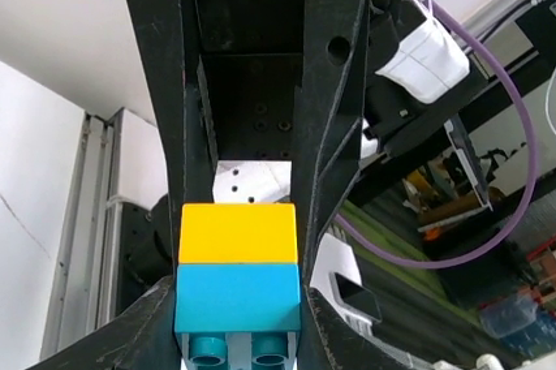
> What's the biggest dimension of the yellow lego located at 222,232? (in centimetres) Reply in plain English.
Somewhere around 3.2 centimeters.
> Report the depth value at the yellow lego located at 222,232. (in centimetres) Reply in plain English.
I'd say 14.2 centimeters.
